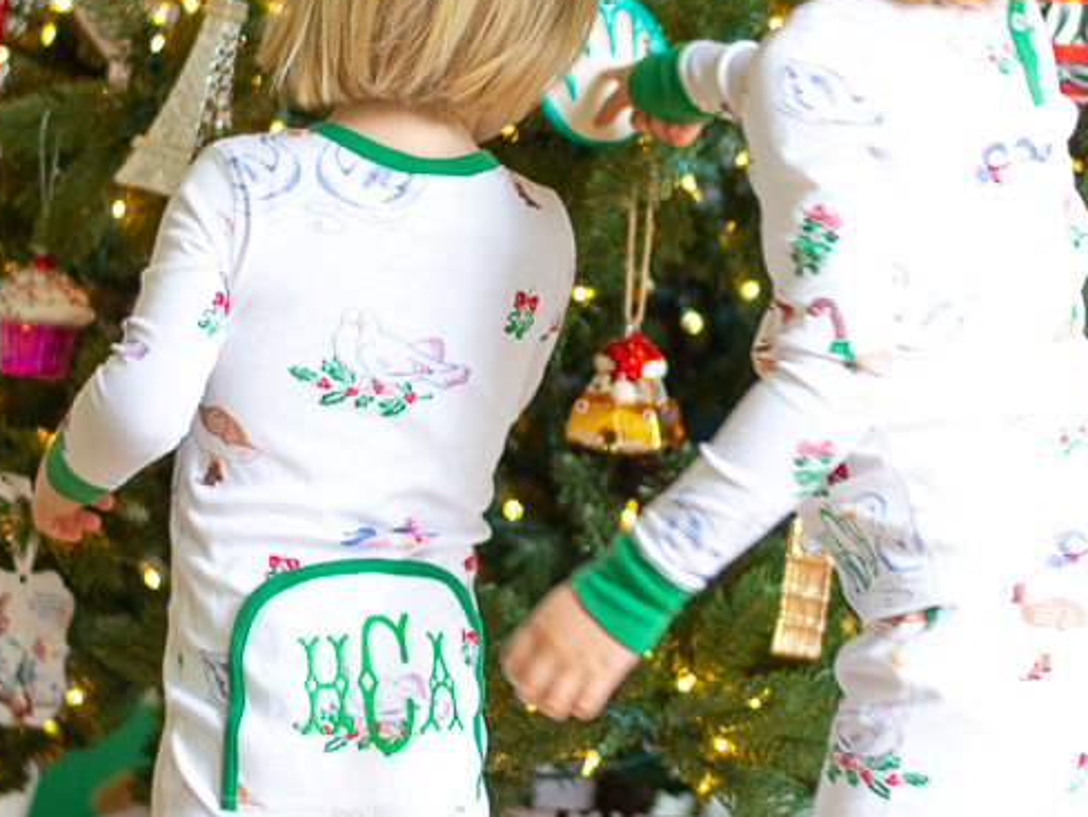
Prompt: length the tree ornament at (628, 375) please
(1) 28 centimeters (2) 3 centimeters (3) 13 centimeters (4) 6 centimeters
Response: 3

